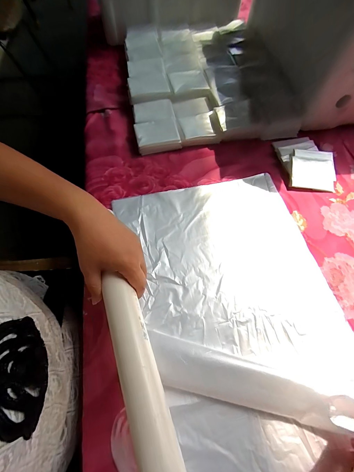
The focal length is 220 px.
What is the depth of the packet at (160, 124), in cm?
46.1
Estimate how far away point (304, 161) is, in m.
0.43
